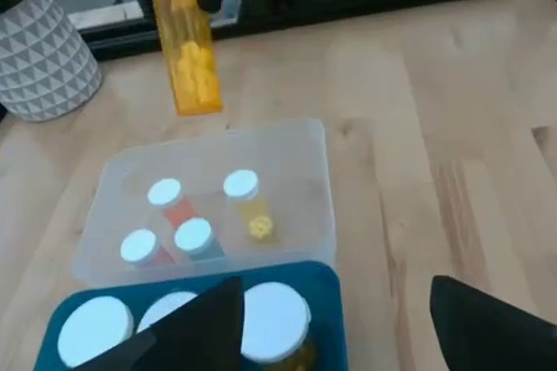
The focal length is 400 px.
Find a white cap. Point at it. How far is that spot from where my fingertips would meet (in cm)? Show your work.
Where the fingertips would meet: at (340, 296), depth: about 11.0 cm
White cap: at (97, 326), depth: about 23.9 cm
Forward = object depth - fingertip depth = 23.9 - 11.0 = 12.9 cm
Right of the fingertips: about -13.4 cm
Down from the fingertips: about 4.2 cm
Distance = sqrt(forward^2 + right^2 + down^2) = sqrt(12.9^2 + (-13.4)^2 + 4.2^2) = 19.1 cm
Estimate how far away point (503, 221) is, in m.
0.308
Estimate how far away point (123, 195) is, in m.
0.339
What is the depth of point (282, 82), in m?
0.471
